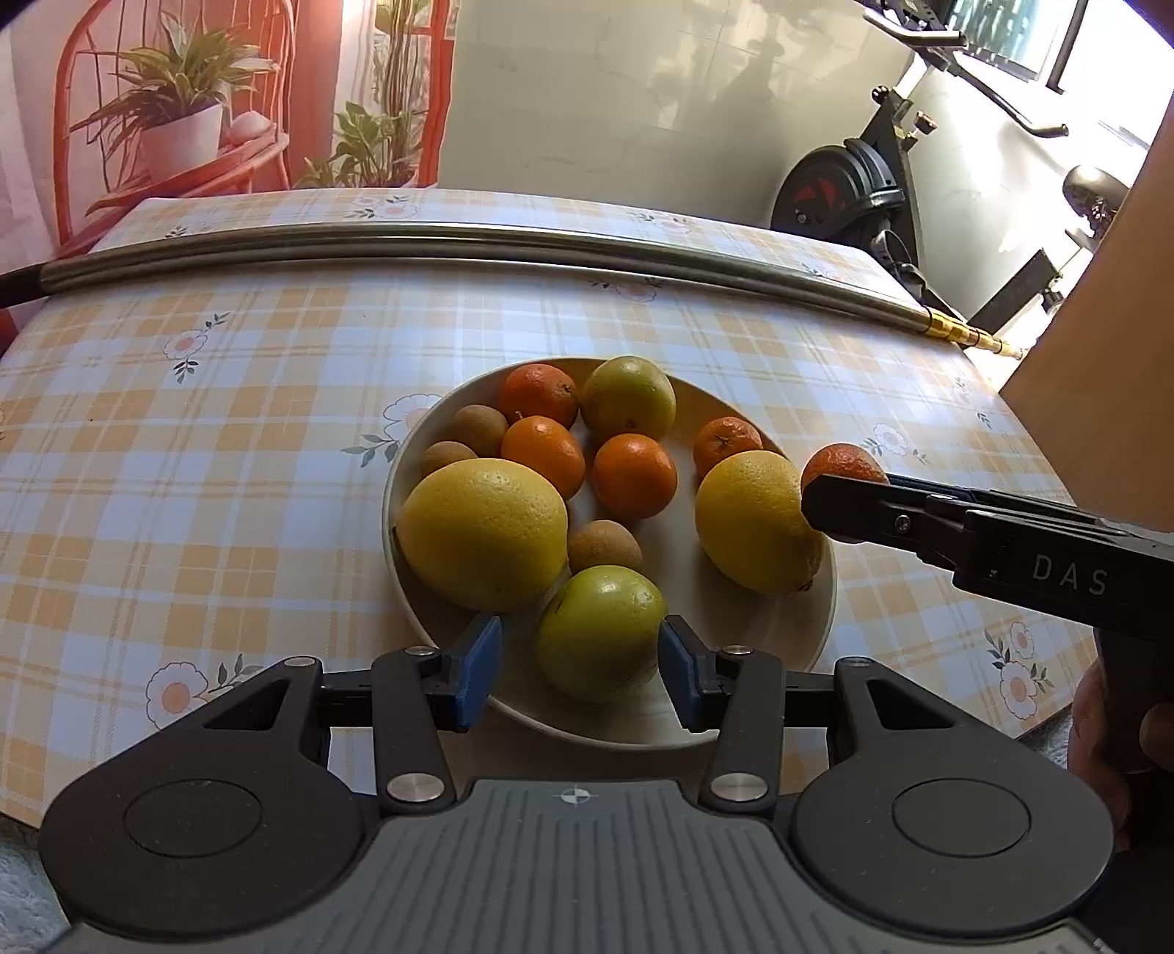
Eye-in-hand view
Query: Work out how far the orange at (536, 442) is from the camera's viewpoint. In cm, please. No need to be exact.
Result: 22 centimetres
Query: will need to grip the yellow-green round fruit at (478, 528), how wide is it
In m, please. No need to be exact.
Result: 0.06 metres
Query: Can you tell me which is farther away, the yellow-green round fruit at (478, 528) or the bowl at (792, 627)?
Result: The bowl
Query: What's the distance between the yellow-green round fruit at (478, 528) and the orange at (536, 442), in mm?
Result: 61 millimetres
